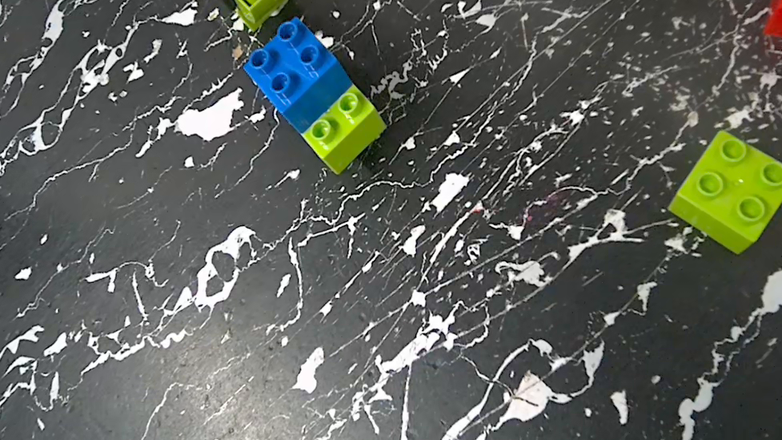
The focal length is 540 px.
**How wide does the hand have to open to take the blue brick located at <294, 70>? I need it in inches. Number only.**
1.4

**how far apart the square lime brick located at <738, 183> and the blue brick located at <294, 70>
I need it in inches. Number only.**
7.1

